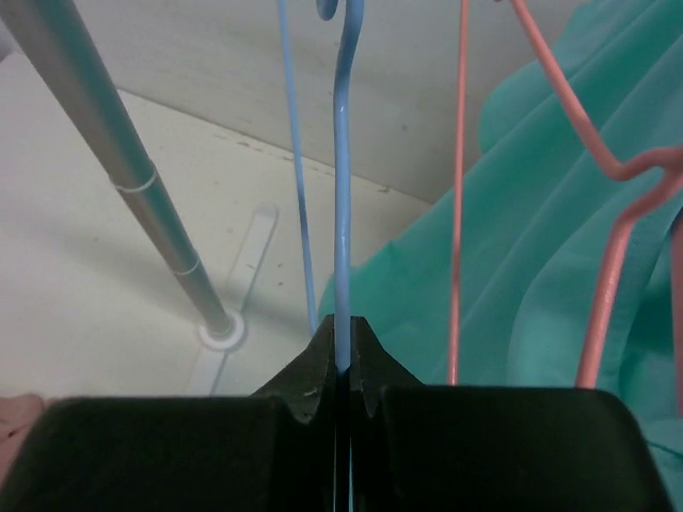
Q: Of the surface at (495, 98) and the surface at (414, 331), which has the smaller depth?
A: surface at (495, 98)
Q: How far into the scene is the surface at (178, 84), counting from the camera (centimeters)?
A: 61.2
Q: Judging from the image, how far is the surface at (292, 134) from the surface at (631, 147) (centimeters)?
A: 49.3
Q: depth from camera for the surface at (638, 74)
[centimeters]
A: 20.0
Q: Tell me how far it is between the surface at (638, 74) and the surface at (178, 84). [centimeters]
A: 59.0
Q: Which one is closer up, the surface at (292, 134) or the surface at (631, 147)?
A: surface at (631, 147)
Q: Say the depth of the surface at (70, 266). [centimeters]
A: 55.2
